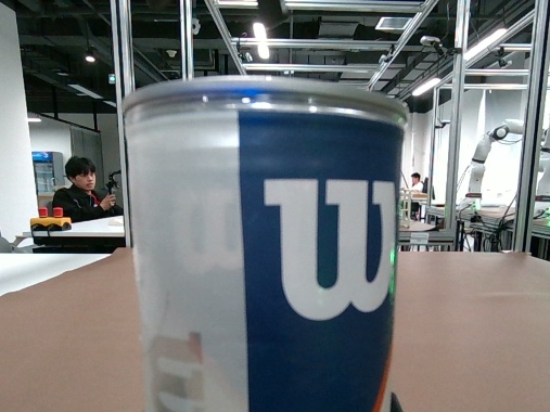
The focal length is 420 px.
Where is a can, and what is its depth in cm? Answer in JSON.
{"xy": [268, 303], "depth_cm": 8.9}
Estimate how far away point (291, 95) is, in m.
0.08
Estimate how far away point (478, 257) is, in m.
1.16
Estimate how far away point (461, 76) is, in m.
1.74
